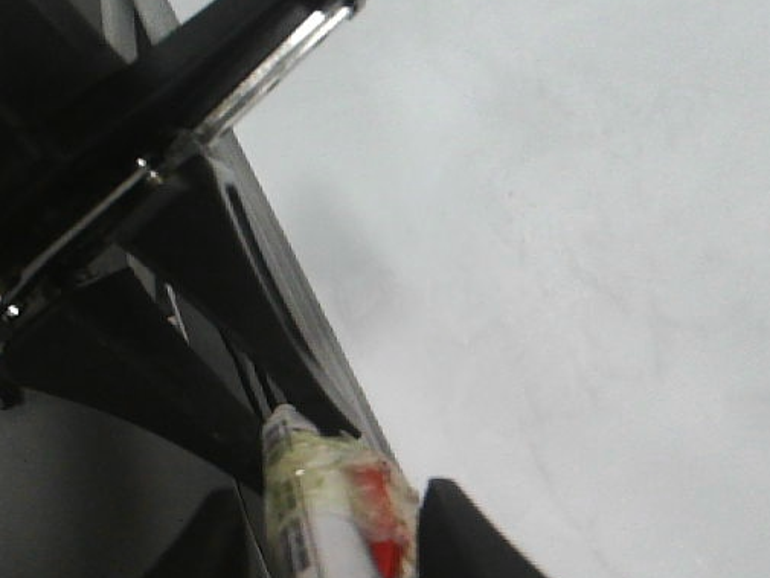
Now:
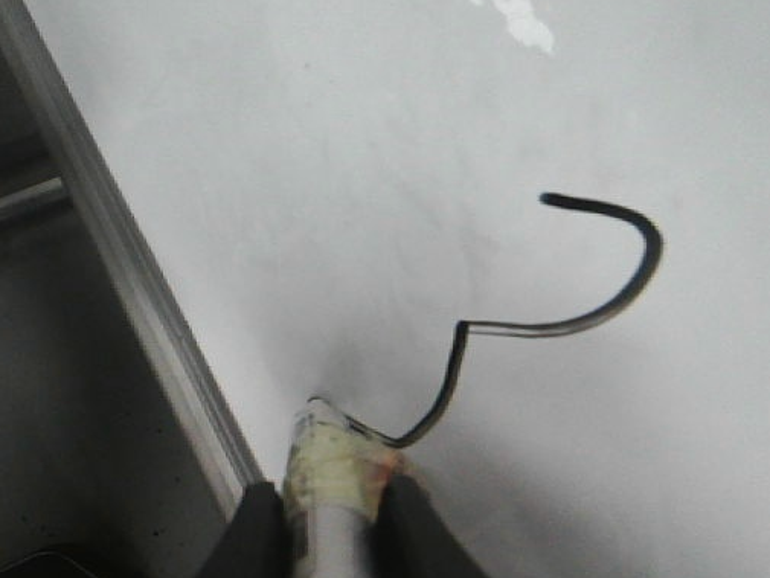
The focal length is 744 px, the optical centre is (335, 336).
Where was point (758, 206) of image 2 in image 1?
out of view
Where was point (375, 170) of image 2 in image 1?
[576, 281]
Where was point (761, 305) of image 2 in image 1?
out of view
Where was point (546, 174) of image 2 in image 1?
[734, 289]
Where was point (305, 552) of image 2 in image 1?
on the gripper
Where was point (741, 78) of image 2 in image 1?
out of view
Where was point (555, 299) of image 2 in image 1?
[741, 383]
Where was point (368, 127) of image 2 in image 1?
[572, 250]
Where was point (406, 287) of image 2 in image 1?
[599, 372]
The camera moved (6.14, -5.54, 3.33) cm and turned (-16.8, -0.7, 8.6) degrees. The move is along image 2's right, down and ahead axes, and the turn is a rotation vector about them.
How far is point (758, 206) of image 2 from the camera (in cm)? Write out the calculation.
Match in image 1: out of view, so can't triangulate
Estimated depth ≈ 13.8 cm
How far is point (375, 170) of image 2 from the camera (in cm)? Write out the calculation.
Match in image 1: (576, 281)
Lens distortion: small
With the camera's turn undone = (576, 281) rotated by (16.8, 0.7, -8.6) degrees = (576, 10)
Shift in x = 576 − 375 = 201 px
Pixels from centre = 576 − 335 = 241 px
Depth = (focal length × move right − pixels from centre × move ahead) / shift = (744 × 6.14 − 241 × 3.33) / 201 = (4568.16 − 802.53) / 201 = 3765.63 / 201 = 18.7 cm
